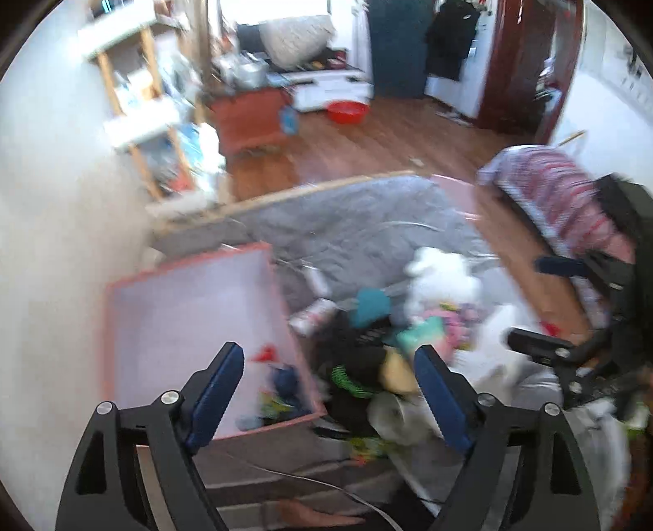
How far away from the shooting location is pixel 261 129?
1.475 meters

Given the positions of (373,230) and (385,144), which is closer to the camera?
(373,230)

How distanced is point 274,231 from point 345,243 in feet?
0.599

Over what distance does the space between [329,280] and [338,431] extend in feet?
1.028

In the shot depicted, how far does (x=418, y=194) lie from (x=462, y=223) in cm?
15.6

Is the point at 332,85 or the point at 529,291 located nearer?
the point at 529,291

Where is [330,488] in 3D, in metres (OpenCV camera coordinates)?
(0.008, 0.376, 0.304)

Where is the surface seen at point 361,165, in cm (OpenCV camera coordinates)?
(22.3, -63.1, 150.4)

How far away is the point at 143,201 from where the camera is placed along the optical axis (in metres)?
0.615

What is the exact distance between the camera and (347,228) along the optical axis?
62.8 centimetres

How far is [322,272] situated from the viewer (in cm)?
56.2

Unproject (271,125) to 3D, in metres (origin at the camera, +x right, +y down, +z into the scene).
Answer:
(-0.360, -0.932, 1.476)

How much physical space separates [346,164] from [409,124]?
97.2 cm

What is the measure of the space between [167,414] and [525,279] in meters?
1.410

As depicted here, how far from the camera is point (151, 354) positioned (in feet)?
1.352

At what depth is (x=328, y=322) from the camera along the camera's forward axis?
473 mm

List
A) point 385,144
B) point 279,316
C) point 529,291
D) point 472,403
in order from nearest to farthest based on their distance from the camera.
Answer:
point 472,403, point 279,316, point 529,291, point 385,144

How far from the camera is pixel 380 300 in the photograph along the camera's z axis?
456 millimetres

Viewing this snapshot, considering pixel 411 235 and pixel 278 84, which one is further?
pixel 278 84

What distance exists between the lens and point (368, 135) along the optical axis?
5.771 ft

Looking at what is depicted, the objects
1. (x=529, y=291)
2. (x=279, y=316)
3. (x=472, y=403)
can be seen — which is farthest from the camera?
(x=529, y=291)

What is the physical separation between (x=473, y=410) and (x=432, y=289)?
1.338 ft

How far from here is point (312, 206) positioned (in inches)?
26.48
